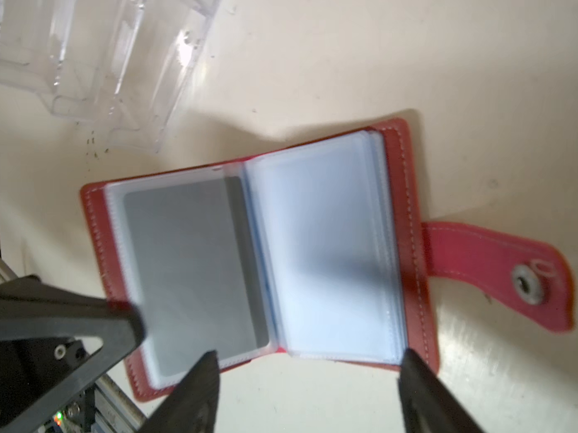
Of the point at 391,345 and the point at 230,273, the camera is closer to the point at 391,345.
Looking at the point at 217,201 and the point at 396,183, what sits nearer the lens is the point at 396,183.
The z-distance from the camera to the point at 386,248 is 105 millimetres.
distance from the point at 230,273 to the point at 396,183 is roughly 84 millimetres
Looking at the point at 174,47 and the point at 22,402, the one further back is the point at 174,47.
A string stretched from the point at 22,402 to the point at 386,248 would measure 182 millimetres.
